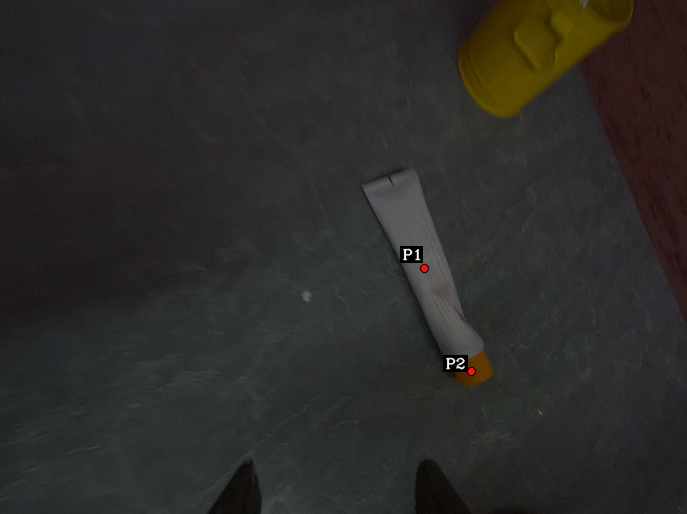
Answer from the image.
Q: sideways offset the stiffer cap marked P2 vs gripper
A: Looks like 10.2 cm to the right.
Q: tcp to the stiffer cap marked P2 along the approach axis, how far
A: Approximately 15.1 cm.
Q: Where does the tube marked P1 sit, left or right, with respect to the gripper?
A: Right, as far as I can tell.
